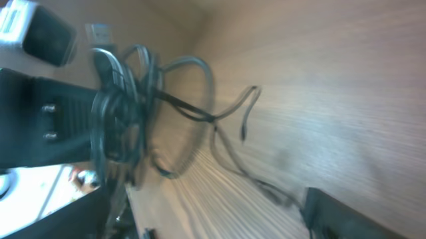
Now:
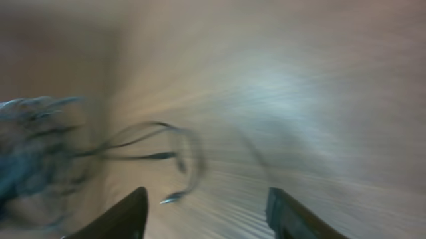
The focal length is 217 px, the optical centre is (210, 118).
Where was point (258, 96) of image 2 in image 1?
[362, 134]
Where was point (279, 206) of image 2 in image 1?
on the gripper
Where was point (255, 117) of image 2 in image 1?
[350, 152]
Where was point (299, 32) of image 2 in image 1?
out of view
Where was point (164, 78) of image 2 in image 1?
[251, 76]
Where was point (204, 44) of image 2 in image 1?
[312, 62]
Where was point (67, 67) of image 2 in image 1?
[155, 30]
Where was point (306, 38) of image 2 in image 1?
out of view
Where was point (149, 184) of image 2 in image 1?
[198, 163]
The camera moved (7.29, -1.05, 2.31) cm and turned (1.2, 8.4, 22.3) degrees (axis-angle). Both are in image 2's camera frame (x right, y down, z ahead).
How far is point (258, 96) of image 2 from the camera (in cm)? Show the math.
Match in image 1: (362, 134)
Lens distortion: small
With the camera's turn undone = (362, 134) rotated by (-1.2, -8.4, -22.3) degrees = (315, 89)
Shift in x = 315 − 258 = 57 px
Pixels from centre = 315 − 210 = 105 px
Depth = (focal length × move right − pixels from centre × move ahead) ÷ shift = (217 × 7.29 − 105 × 2.31) ÷ 57 = (1581.93 − 242.55) ÷ 57 = 1339.38 ÷ 57 = 23.5 cm
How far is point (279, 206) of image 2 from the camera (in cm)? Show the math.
Match in image 1: it moves with the camera, so can't triangulate
Depth by eye ≈ 8.1 cm
